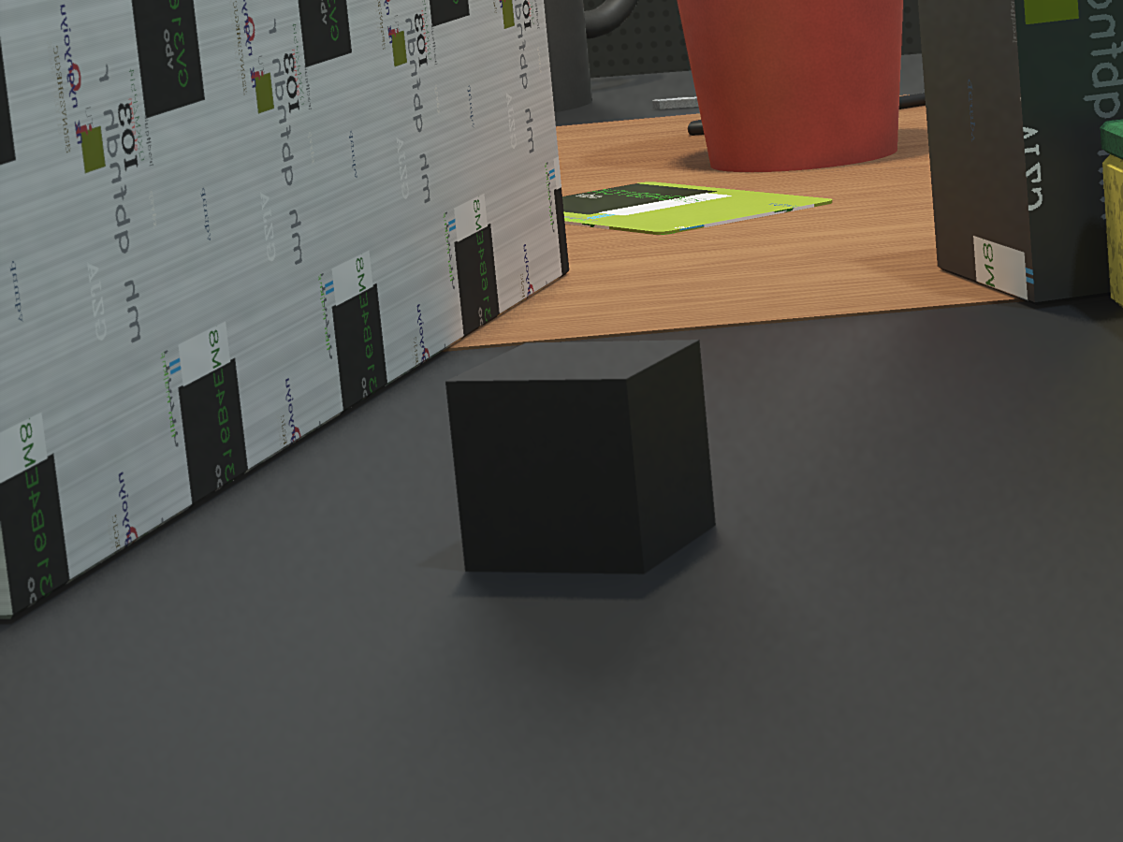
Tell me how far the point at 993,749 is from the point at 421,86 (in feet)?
1.024

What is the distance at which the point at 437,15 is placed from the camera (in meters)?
0.668

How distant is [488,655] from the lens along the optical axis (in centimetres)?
43.5

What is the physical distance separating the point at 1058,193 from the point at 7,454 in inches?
9.99

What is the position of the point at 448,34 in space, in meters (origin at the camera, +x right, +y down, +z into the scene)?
(-0.023, -0.080, 0.675)

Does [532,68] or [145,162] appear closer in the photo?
[145,162]

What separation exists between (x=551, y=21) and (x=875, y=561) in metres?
0.668

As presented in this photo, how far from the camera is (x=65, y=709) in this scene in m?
0.428

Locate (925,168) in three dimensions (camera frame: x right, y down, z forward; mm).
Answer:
(97, -67, 874)

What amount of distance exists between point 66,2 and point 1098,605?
18.5 cm

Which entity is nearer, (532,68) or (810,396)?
(810,396)

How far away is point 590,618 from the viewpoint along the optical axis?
0.448 m

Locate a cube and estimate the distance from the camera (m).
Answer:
(581,457), 0.470 m

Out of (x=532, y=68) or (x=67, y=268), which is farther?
(x=532, y=68)

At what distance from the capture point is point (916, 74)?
1.127 m

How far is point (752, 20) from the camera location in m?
0.886

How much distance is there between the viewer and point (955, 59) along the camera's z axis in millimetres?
677

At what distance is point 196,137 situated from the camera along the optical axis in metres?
0.547
